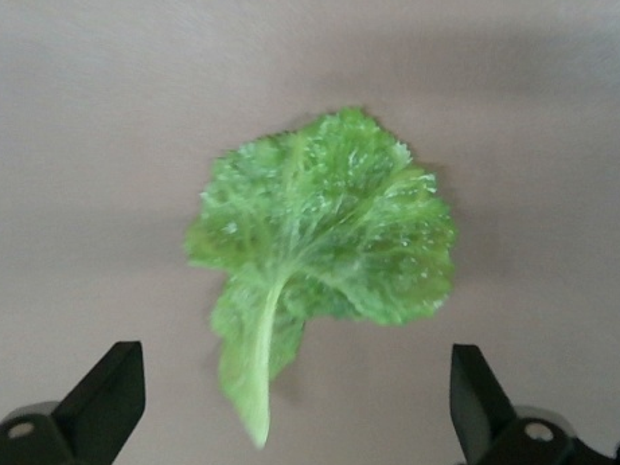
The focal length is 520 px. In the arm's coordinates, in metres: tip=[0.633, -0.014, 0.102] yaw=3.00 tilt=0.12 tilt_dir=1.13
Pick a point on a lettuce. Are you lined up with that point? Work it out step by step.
Lettuce: at (326, 230)
Going straight down, the gripper lands at: (315, 268)
Offset right in the picture ≈ 0.005 m
Offset up in the picture ≈ 0.017 m
Picture right, in the arm's axes = (cos(yaw), sin(yaw)) = (cos(3.00), sin(3.00)) = (-0.990, 0.141)
Picture up, in the arm's axes = (-sin(yaw), cos(yaw)) = (-0.141, -0.990)
Move = offset right * picture right + offset up * picture up = 0.005 * (-0.990, 0.141) + 0.017 * (-0.141, -0.990) = (-0.007, -0.016) m
Target = tip + move = (0.633, -0.014) + (-0.007, -0.016) = (0.626, -0.030) m
Distance to move = sqrt((-0.007)^2 + (-0.016)^2) = 0.017 m
Lined up (within 0.02 m)? 0.017 < 0.02, so yes
